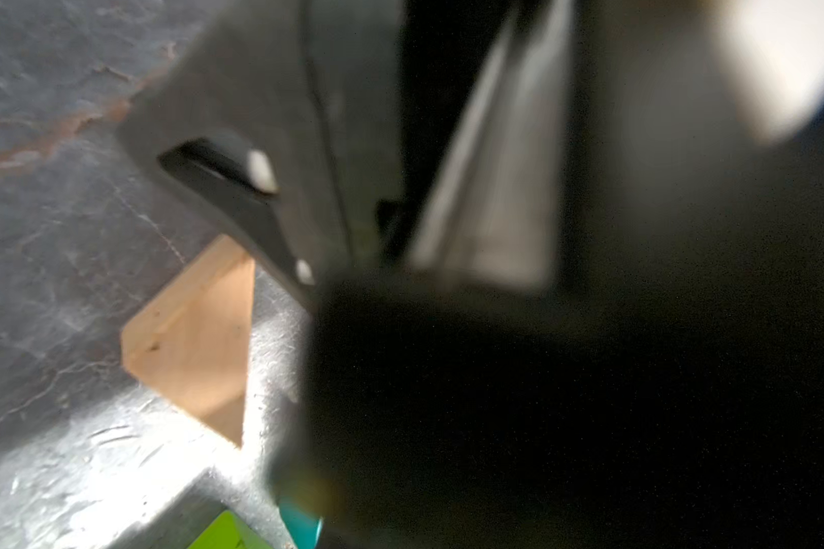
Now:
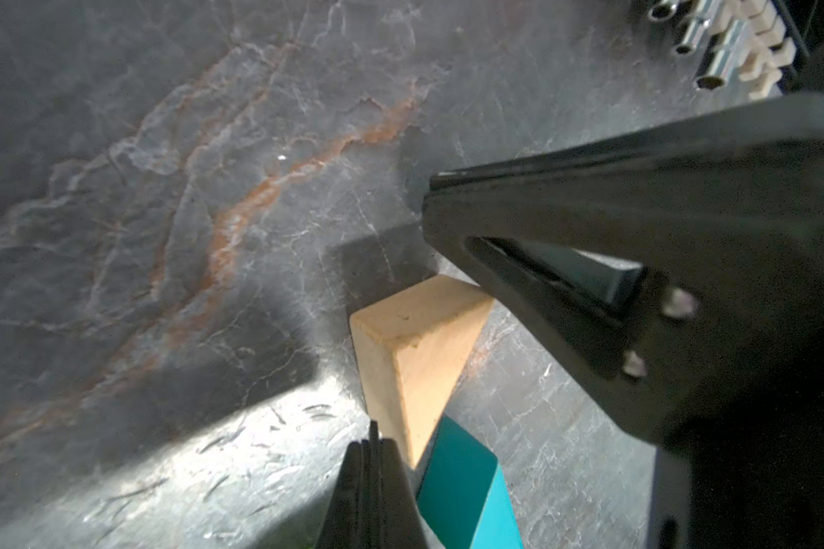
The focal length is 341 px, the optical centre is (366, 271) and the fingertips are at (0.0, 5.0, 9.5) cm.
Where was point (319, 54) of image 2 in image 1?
[9, 16]
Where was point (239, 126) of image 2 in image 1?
out of view
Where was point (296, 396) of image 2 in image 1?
[72, 423]
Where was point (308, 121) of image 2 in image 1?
[12, 98]
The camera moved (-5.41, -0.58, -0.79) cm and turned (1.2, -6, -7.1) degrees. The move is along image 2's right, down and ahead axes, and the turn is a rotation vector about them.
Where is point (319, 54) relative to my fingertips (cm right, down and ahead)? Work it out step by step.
In image 1: (9, 16)
Lens distortion: small
With the camera's turn undone = (9, 16) rotated by (-1.2, 6, 7.1) degrees = (110, 13)
Disparity in x = 110 − 319 = -209 px
Pixels from centre = 110 − 366 = -256 px
Depth = (focal length × move right − pixels from centre × move ahead) / disparity = (341 × (-5.41) − (-256) × (-0.79)) / (-209) = (-1844.81 − 202.24) / (-209) = -2047.05 / (-209) = 9.8 cm
Right of the camera ≈ -1.4 cm
Down from the camera ≈ -5.8 cm
From the fingertips = (right, down, depth) − fingertips = (-1.4, -5.8, 9.8) − (0.0, 5.0, 9.5) = (-1.4, -10.8, 0.3) cm
Between the fingers? no
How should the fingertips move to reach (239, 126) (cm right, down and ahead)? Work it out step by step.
In image 1: out of view, so can't triangulate
Estimated depth ≈ 9.0 cm
Right of the camera ≈ -3.4 cm
Down from the camera ≈ -3.6 cm
From the fingertips = (right, down, depth) − fingertips = (-3.4, -3.6, 9.0) − (0.0, 5.0, 9.5) = (-3.4, -8.6, -0.5) cm
Between the fingers? no
